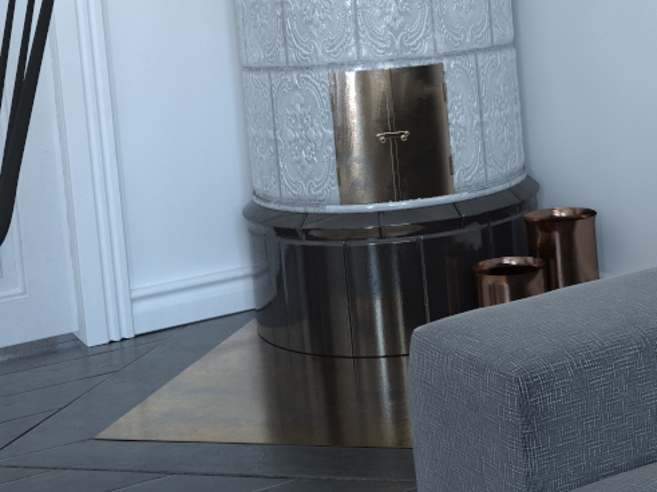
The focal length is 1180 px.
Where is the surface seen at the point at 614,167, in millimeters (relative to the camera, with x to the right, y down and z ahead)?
(674, -181, 2755)

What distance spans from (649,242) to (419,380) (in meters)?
1.54

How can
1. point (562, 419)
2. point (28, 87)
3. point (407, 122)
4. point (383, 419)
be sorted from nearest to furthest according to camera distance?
point (562, 419) < point (28, 87) < point (383, 419) < point (407, 122)

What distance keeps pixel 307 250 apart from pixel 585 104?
0.75 meters

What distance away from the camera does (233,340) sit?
3.06m

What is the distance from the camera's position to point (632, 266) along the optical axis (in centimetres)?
277

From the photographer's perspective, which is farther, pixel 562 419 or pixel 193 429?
pixel 193 429

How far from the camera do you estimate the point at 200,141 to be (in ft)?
10.6

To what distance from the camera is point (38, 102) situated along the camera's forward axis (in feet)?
10.1

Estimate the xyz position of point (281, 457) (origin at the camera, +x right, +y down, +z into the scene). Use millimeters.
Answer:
(-84, 384, 2291)

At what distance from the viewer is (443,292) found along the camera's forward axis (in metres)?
2.78

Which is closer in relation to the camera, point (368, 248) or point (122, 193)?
point (368, 248)

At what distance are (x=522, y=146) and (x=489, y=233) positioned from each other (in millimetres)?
315

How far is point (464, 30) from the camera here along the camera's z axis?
8.93ft

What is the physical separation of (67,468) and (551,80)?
1440 mm

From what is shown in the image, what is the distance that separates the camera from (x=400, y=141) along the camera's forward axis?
2.72m

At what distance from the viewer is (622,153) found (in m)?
2.72

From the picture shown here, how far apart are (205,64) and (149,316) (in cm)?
68

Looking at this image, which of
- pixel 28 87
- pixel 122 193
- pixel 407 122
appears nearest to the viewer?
pixel 28 87

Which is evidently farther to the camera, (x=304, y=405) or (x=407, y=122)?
(x=407, y=122)

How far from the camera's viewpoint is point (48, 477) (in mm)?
2321

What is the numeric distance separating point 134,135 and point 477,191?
942mm

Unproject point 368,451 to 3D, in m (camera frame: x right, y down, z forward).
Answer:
(0.08, 0.37, 2.28)
